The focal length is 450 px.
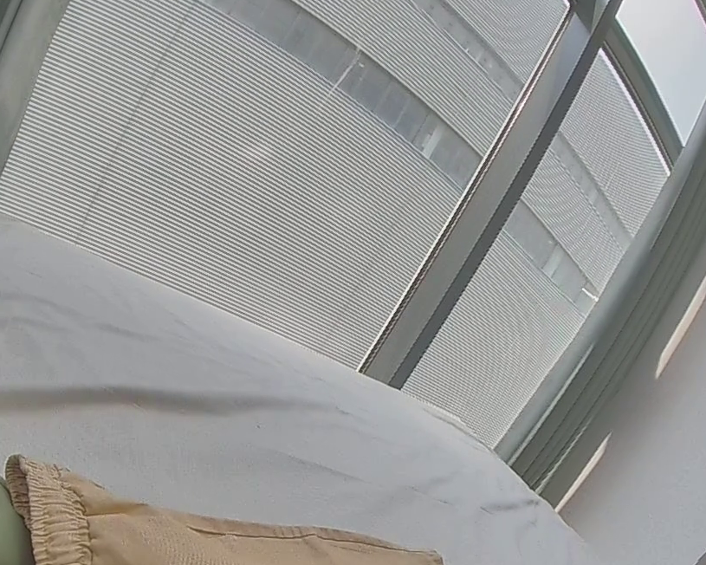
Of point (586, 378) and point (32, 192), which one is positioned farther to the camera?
point (586, 378)

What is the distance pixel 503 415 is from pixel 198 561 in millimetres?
1859

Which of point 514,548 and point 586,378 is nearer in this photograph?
point 514,548

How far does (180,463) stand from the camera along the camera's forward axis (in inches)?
14.49

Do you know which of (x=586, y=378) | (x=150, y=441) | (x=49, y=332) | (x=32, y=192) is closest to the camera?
(x=150, y=441)

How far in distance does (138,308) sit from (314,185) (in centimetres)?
73.1

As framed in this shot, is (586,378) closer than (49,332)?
No

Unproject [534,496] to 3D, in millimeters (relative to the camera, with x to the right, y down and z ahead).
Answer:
(568, 601, 1227)

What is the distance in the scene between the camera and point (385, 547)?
0.432 m

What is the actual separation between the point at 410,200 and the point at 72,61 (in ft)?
3.422

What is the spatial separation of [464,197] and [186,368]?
4.136ft

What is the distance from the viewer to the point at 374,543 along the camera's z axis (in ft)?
1.391

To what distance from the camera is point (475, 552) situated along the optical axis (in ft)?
1.860

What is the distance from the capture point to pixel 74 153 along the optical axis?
3.265ft

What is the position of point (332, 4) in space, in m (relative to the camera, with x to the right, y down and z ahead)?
(-0.030, -0.785, 1.229)

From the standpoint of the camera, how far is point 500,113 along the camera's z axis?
159.2 cm

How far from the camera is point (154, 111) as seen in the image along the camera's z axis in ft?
3.522

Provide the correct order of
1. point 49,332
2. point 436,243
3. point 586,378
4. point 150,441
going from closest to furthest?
point 150,441 → point 49,332 → point 436,243 → point 586,378

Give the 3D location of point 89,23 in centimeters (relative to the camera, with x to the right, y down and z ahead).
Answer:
(-58.8, -66.9, 94.5)

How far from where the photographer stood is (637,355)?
6.509 ft

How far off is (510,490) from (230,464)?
0.929 meters

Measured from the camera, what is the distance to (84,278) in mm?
724

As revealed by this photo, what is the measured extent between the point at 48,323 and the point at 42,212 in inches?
27.13
